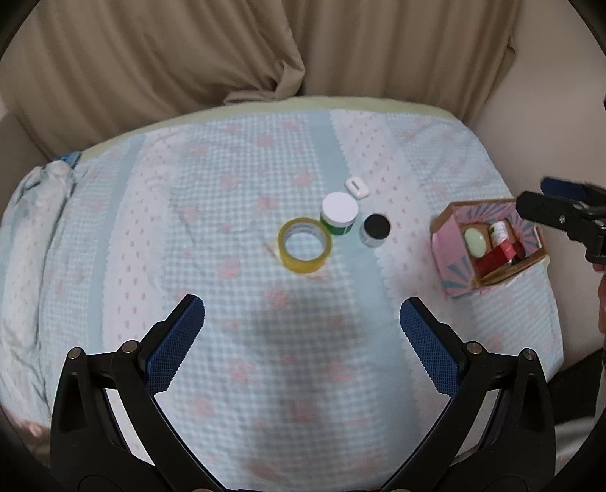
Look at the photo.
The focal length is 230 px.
[request] Please give distance of the white bottle at (498, 231) from the white lid at (338, 213). Use cm. No need to be exact. Return JSON.
[reply] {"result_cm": 43}
[request] Looking at this photo, what's the depth of the white bottle at (498, 231), in cm? No need to be exact. Return JSON.
[reply] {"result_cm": 44}
[request] For this image, determine the depth of the point at (450, 66). Use cm. No need to be exact. Return JSON.
[reply] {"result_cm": 62}
[request] Find the depth of the white lid at (338, 213). Use cm. No need to be exact. Return JSON.
[reply] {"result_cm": 45}
[request] Please determine how far apart the small white case at (356, 187) and the small black-lidded jar at (375, 229) are. Use cm. No need to be exact. Return JSON.
[reply] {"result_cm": 13}
[request] What's farther from the viewpoint: the bed at (234, 378) or the small white case at (356, 187)? Return JSON.
[reply] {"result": "small white case"}
[request] Which has more distance from the camera: the small black-lidded jar at (375, 229) or the point at (394, 107)? Return JSON.
[reply] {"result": "point at (394, 107)"}
[request] Is the yellow tape roll at (305, 245) out past 30cm from the camera? Return JSON.
[reply] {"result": true}
